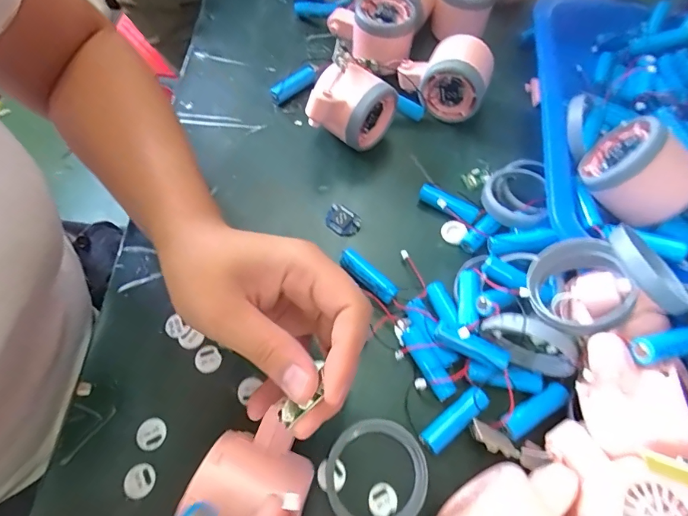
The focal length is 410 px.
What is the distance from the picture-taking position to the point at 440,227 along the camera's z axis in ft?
1.088

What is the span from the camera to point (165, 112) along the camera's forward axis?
0.933 feet

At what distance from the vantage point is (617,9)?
39.8 cm

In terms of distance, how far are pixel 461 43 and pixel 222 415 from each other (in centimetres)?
35.1

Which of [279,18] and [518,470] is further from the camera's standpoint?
[279,18]

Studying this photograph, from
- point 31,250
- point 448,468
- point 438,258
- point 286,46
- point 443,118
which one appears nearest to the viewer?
point 31,250

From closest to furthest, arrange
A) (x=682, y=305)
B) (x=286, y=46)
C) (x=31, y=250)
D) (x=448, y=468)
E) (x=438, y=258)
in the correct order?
(x=31, y=250)
(x=682, y=305)
(x=448, y=468)
(x=438, y=258)
(x=286, y=46)

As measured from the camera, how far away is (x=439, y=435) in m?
0.249

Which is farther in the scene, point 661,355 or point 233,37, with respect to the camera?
point 233,37

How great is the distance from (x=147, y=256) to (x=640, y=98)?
17.55 inches

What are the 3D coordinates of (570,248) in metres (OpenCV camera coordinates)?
(0.147, -0.006, 0.263)

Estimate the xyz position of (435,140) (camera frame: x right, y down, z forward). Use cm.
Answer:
(8.5, -10.8, 37.9)

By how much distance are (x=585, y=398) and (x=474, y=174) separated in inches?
7.74

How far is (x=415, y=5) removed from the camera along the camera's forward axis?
383mm

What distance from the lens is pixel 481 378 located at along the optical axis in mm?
270

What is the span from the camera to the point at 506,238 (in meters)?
0.303

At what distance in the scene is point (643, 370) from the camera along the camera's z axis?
0.720 ft

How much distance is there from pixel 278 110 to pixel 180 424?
275 millimetres

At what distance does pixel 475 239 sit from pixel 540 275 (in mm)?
54

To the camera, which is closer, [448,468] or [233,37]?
[448,468]

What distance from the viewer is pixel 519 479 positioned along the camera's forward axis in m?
0.216

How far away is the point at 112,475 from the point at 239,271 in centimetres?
15.4

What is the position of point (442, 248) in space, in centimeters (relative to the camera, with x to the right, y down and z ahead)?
(7.8, -0.8, 32.5)
